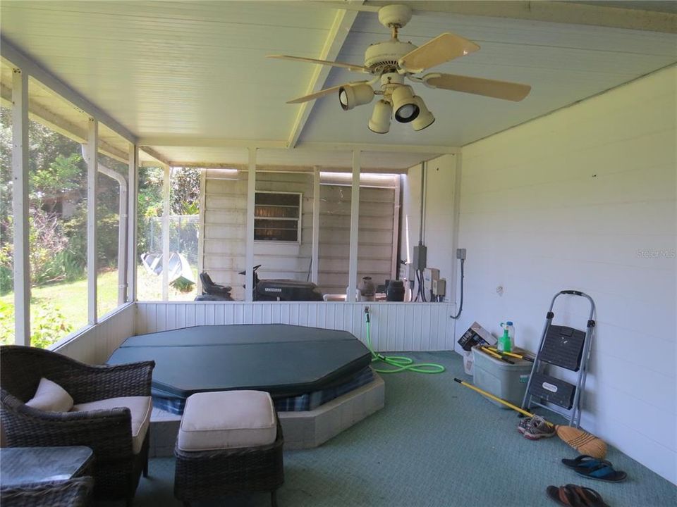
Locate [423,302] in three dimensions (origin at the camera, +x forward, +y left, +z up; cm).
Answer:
(574, -114, -66)

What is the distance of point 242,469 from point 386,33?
2.54 meters

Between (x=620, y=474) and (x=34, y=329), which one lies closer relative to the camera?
(x=620, y=474)

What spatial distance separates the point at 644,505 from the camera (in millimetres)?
2506

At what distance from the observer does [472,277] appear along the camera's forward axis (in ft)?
17.5

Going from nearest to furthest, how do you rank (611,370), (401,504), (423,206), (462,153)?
1. (401,504)
2. (611,370)
3. (462,153)
4. (423,206)

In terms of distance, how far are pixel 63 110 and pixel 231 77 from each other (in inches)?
79.7

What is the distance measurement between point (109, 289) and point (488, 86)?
4785 mm

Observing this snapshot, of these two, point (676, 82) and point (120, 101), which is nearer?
point (676, 82)

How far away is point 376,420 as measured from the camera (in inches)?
141

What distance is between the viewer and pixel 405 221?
7750 millimetres

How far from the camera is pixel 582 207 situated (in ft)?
11.6

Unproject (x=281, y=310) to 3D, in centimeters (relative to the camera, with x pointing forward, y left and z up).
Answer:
(542, 72, -72)

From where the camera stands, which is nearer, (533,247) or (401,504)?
(401,504)

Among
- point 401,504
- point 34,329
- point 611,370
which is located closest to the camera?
point 401,504

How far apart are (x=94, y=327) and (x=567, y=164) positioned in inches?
176

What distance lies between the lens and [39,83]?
3.08 m

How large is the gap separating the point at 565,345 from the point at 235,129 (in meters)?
4.05

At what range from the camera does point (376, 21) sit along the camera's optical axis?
2287 mm

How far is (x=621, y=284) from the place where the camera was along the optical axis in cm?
313

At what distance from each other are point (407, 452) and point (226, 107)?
3366 mm

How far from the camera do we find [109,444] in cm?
214

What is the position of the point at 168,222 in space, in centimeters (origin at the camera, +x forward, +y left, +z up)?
(739, 294, 54)
